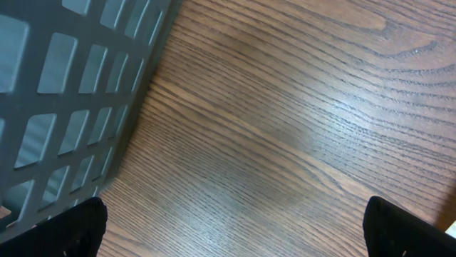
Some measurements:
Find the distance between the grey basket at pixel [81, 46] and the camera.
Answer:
12.1 centimetres
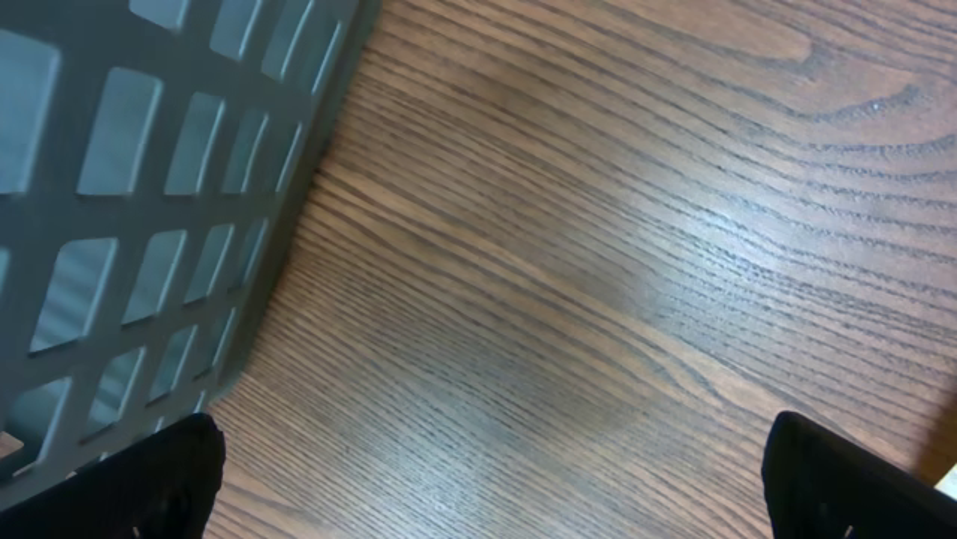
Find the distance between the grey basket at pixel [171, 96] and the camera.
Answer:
12.2 centimetres
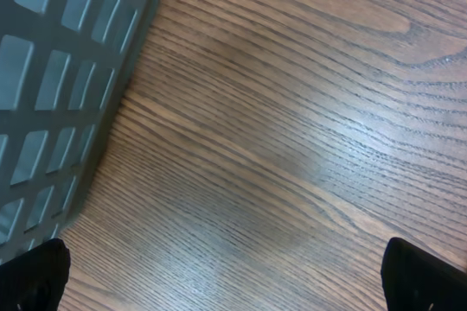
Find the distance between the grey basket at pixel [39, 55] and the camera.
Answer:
10.7 centimetres
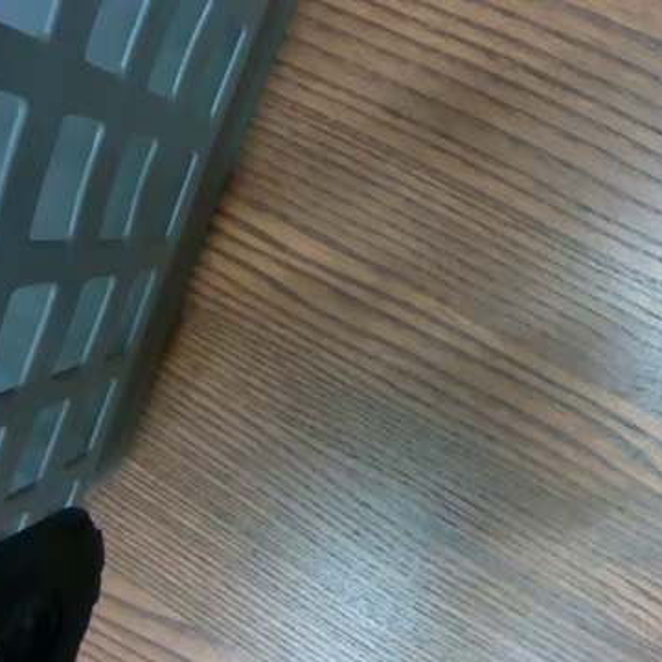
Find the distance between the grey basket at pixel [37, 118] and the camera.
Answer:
12.2 centimetres
